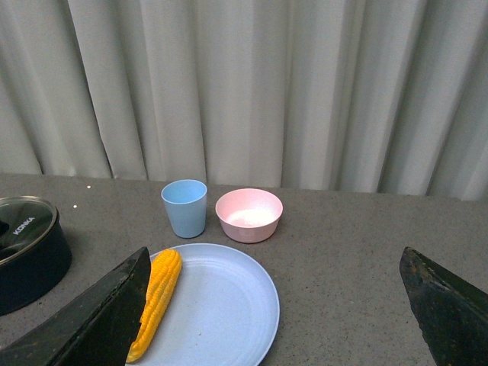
1. Project the fingertip-to-pot at (34, 248) vector onto the approach axis: how long is it?
Approximately 22.8 centimeters
2. Determine how far the end effector tips are from the corn at (166, 264).
Approximately 35.3 centimeters
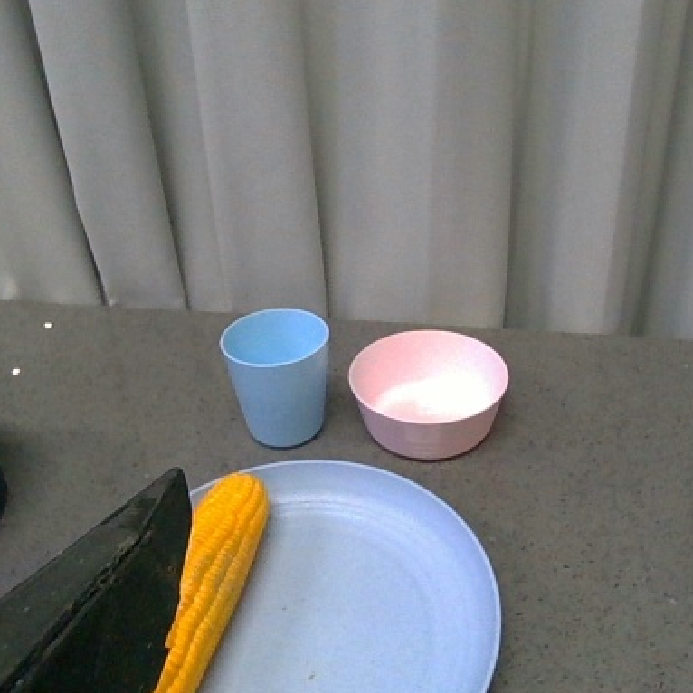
3. Project the fingertip-to-corn at (228, 520) vector onto the approach axis: how long is it?
Approximately 22.5 centimeters
4. Determine how far the end effector tips are from the plate at (362, 641).
Approximately 32.8 centimeters
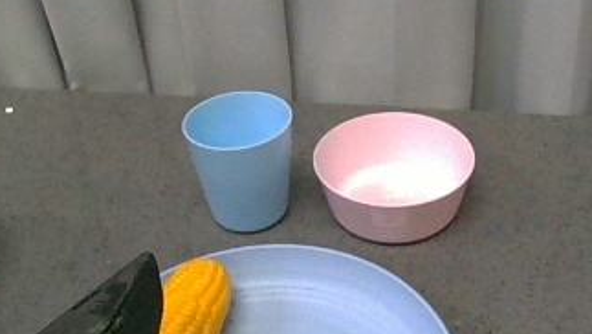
5. Project the fingertip-to-corn at (197, 292) vector onto the approach axis: how long is it?
Approximately 23.8 centimeters
